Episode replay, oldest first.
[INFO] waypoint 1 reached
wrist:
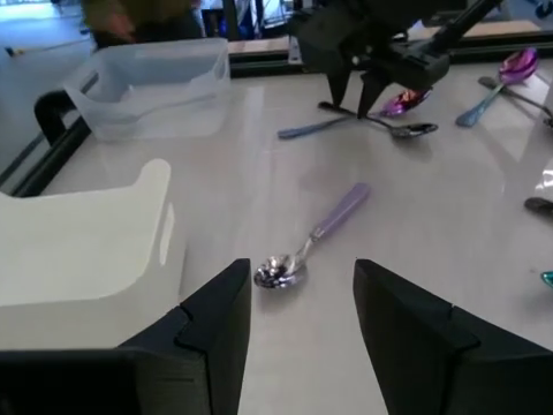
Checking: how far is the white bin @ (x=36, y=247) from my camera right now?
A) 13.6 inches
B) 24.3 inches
A
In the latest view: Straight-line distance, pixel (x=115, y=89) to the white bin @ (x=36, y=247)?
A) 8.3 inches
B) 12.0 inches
B
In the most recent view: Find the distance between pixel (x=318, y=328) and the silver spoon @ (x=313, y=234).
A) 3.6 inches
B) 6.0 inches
A
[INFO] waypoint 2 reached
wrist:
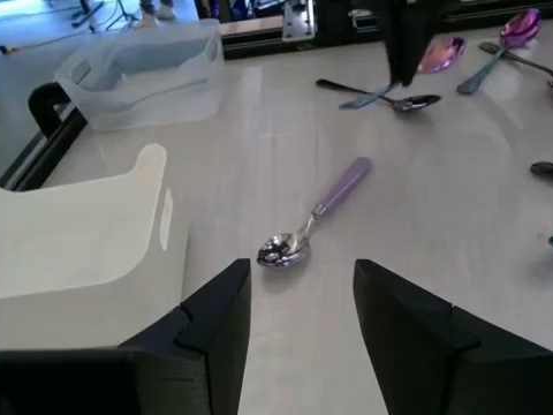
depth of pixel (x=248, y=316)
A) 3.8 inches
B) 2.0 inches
A
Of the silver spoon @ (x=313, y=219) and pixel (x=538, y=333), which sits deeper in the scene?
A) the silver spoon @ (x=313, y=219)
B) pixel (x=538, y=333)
A
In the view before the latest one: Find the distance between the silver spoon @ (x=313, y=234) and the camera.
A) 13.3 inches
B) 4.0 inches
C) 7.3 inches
A
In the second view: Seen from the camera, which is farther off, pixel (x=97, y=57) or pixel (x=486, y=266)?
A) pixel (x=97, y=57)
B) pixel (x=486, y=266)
A
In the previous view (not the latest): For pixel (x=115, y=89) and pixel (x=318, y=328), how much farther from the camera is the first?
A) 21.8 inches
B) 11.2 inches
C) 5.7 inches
B
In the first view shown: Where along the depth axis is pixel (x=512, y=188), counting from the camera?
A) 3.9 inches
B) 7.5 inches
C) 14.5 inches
C
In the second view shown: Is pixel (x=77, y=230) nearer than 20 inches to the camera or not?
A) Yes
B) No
A
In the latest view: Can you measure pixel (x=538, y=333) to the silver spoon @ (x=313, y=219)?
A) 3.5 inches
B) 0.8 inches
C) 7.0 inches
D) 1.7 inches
C
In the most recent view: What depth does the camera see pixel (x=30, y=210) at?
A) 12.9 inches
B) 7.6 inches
A
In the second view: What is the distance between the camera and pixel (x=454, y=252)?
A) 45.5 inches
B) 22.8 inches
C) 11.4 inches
C
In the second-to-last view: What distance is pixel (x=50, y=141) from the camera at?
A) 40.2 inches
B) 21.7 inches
B
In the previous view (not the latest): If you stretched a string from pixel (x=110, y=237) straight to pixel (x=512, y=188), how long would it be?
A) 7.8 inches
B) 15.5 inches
B
